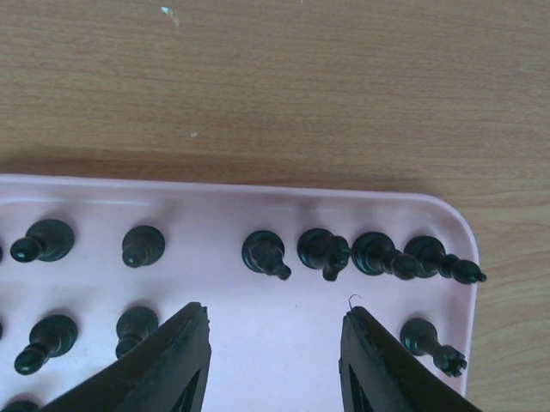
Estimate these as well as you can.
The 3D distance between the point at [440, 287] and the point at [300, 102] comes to 10.9 cm.
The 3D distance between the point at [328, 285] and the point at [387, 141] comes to 7.0 cm.
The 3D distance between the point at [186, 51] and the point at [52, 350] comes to 12.1 cm.
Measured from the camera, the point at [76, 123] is 12.6 cm away.
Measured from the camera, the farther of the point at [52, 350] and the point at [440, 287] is the point at [440, 287].
